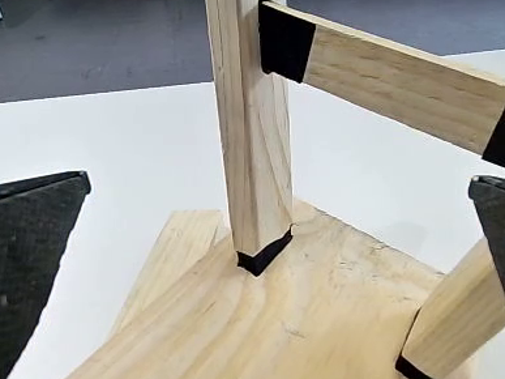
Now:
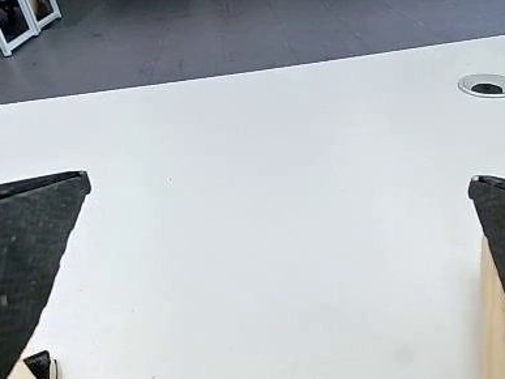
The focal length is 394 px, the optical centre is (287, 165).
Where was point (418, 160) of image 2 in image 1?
[332, 176]
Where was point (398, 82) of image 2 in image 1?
[325, 101]
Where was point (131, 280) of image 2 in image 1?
hidden
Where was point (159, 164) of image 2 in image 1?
hidden
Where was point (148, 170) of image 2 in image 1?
hidden
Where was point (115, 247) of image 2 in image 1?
hidden
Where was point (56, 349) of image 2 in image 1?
out of view
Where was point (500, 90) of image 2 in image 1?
hidden
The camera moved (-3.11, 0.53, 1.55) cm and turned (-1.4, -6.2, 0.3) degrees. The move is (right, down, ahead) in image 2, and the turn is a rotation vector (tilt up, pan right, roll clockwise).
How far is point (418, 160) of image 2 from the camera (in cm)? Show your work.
Same point in image 1: (332, 176)
Lens distortion: small
Without the rotation = (332, 176) rotated by (1.4, 6.2, -0.3) degrees = (376, 166)
Shift in x = 376 - 418 = -42 px
Pixels from centre = 376 - 287 = 89 px
Depth = (focal length * move right - pixels from centre * move ahead) / shift = (394 * (-3.11) - 89 * 1.55) / (-42) = (-1225.34 - 137.95) / (-42) = -1363.29 / (-42) = 32.5 cm
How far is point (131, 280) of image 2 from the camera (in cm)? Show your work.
Same point in image 1: hidden, so can't triangulate
Depth: about 25.2 cm
